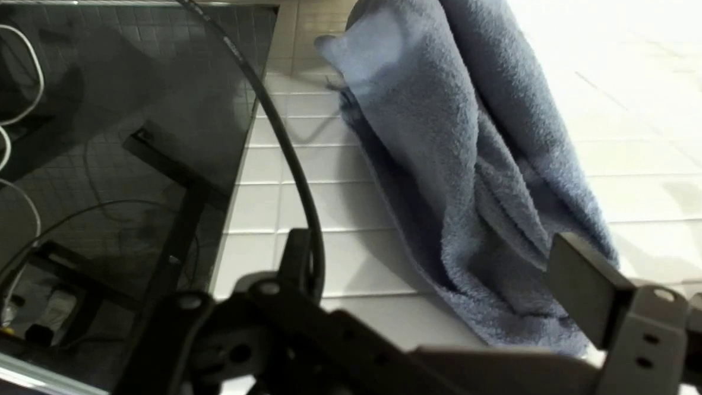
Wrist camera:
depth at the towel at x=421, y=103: 353mm
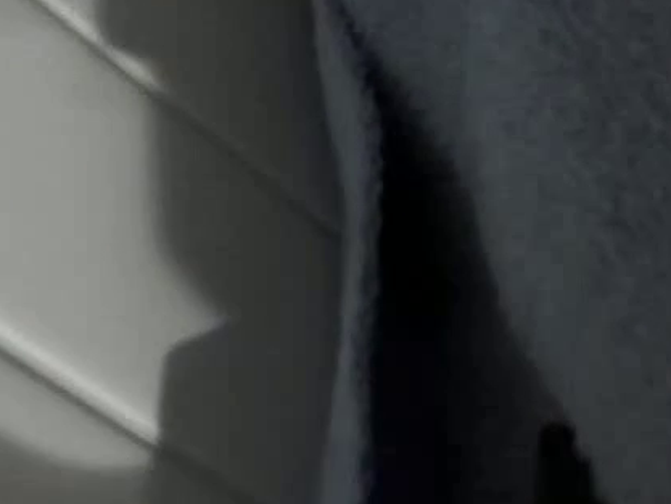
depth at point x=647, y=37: 150mm
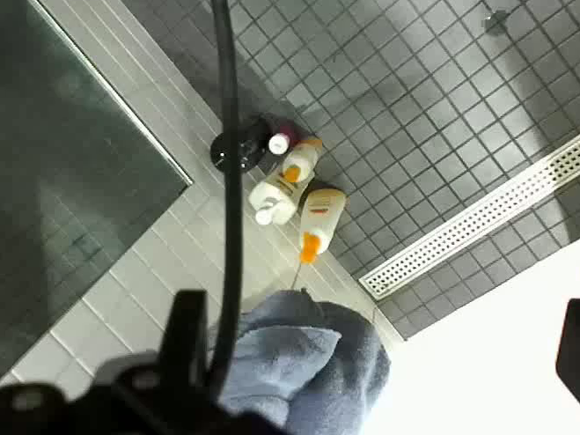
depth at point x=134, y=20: 1312mm
